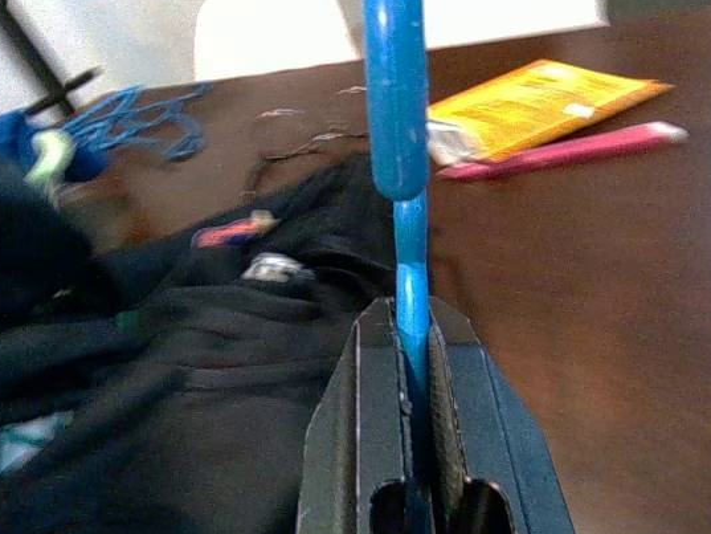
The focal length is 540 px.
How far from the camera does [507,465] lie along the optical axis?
67mm

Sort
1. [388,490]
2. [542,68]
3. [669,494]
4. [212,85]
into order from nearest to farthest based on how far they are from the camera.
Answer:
1. [388,490]
2. [669,494]
3. [542,68]
4. [212,85]

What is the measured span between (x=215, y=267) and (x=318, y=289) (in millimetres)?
57

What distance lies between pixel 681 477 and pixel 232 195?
36.8cm

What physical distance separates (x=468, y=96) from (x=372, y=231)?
0.189 m

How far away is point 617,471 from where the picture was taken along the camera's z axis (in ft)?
0.585

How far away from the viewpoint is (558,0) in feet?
2.720

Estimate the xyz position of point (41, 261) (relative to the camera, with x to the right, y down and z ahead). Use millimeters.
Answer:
(-157, -3, 267)

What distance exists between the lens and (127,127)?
0.701 metres

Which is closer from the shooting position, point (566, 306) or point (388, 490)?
point (388, 490)

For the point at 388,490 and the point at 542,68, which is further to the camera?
the point at 542,68

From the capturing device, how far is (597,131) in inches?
13.44

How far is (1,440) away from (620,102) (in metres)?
0.393

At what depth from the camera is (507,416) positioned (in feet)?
0.245

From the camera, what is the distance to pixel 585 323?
22.8 centimetres

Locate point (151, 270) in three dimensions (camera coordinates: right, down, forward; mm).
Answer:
(-112, 2, 295)

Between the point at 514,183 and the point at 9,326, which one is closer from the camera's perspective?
the point at 9,326

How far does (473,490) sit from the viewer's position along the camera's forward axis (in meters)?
0.066

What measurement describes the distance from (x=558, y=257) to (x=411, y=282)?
0.197 metres

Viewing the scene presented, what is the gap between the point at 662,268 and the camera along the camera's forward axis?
240 millimetres

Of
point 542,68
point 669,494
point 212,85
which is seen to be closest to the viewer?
point 669,494

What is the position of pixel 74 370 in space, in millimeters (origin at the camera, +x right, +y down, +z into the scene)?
(-126, 46, 242)

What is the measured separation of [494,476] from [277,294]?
0.191 metres
